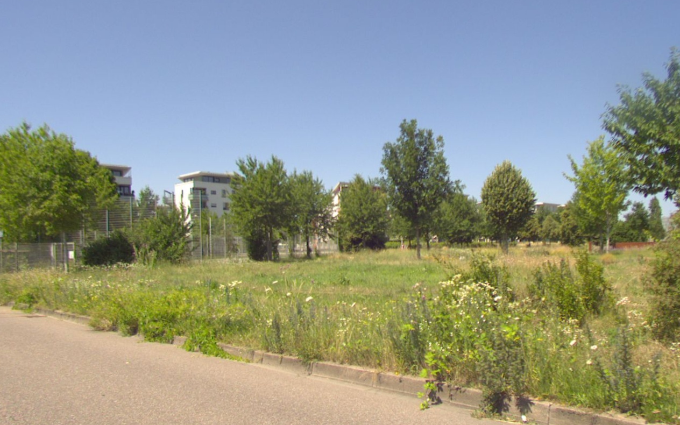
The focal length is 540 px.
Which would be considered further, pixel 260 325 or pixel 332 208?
pixel 332 208

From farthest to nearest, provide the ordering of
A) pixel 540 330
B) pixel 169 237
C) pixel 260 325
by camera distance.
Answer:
1. pixel 169 237
2. pixel 260 325
3. pixel 540 330

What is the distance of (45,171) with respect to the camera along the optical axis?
27.1 m

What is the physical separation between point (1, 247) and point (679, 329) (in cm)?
3325

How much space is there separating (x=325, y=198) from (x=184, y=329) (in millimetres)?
52403

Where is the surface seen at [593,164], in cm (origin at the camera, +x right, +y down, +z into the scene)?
(1472, -266, 3107)

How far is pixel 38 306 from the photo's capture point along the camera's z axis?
1443cm

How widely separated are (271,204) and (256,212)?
2.35 m

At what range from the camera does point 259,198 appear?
4462cm

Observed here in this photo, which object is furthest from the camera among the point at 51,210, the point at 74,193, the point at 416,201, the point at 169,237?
the point at 416,201

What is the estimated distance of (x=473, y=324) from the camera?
5640mm

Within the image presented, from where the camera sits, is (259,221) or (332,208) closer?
(259,221)

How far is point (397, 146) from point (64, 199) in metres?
20.2

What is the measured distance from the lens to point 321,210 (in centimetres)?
6033

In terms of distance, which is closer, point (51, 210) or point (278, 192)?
point (51, 210)

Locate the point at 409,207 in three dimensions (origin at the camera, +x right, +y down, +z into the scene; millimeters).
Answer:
(4545, -264, 34870)

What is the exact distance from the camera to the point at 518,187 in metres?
45.0

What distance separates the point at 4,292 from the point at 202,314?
37.9ft

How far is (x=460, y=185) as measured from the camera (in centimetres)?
3529

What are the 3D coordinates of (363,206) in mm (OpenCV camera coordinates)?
(2728, -625, 59730)

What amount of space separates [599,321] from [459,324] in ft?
11.1

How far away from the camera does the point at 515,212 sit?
44006mm

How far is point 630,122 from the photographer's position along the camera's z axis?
13.3 meters
